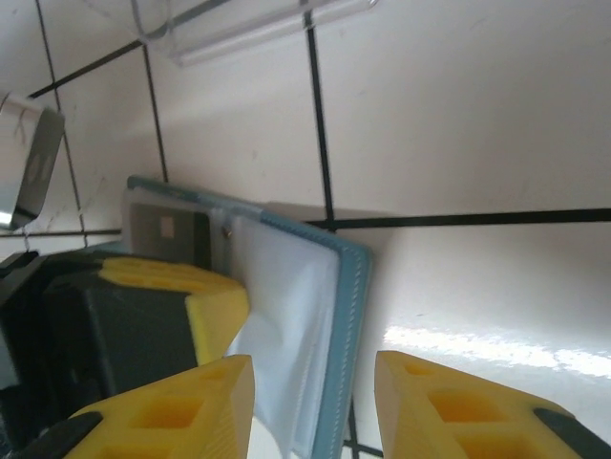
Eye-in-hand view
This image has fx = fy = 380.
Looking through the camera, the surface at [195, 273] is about 0.175 meters away.
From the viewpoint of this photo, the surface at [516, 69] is 0.109 meters away.
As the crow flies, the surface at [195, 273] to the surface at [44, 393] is 0.071 meters.
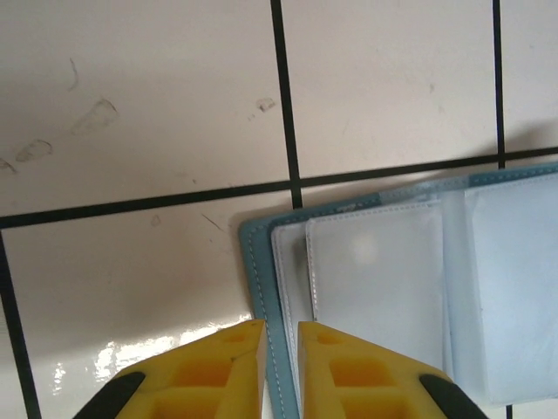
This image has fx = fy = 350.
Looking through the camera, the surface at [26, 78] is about 0.105 meters away.
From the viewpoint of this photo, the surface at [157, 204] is 0.119 meters away.
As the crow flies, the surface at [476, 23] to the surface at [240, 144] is 0.116 meters.
